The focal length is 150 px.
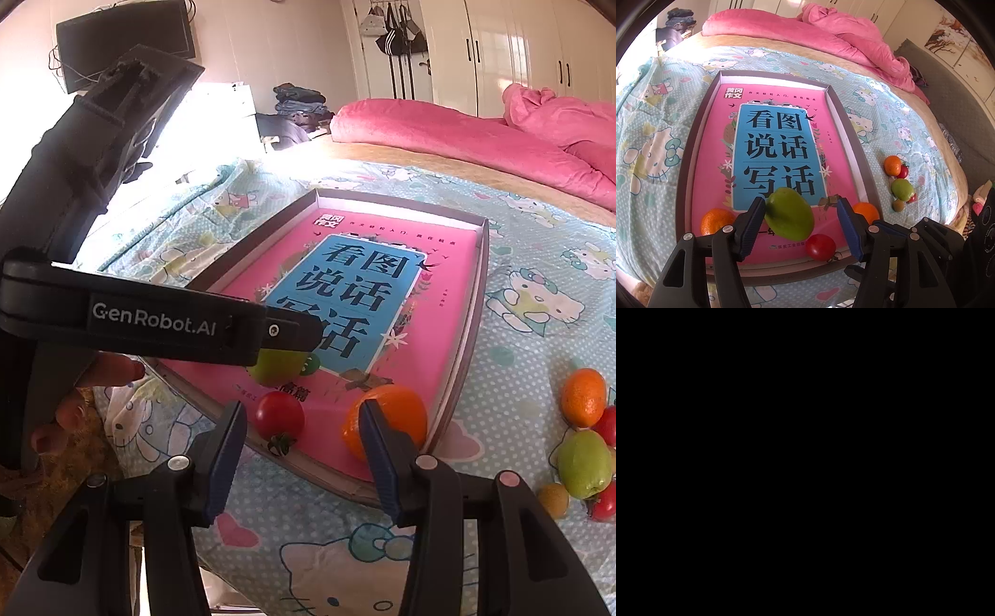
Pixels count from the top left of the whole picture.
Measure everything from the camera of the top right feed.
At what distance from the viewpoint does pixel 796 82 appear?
0.817 ft

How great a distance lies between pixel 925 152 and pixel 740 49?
2.261 feet

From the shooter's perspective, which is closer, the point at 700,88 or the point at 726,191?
the point at 726,191

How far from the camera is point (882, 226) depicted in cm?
11.3

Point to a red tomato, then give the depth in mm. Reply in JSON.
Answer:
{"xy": [820, 246], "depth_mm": 121}

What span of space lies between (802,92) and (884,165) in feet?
0.689

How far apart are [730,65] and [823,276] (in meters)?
0.424

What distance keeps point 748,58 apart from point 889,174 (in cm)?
43.1

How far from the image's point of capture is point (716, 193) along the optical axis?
133 millimetres

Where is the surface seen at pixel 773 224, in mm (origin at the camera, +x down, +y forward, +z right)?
(52, 113, -24)

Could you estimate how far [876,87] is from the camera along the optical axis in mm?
487

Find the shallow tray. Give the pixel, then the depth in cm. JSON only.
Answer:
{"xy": [694, 146], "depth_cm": 13.7}

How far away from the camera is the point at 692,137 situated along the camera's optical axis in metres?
0.131

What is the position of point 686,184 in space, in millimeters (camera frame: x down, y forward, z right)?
(23, 113, -118)

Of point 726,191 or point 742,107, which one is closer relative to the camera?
point 726,191

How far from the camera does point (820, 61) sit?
0.409 meters

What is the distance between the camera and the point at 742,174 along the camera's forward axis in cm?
15.3

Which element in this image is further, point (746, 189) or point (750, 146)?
point (750, 146)

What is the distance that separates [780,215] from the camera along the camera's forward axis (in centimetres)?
10.7

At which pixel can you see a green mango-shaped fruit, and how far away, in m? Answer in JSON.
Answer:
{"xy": [790, 213], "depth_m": 0.104}

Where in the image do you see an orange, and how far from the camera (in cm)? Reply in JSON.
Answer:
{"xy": [716, 220], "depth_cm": 9.8}
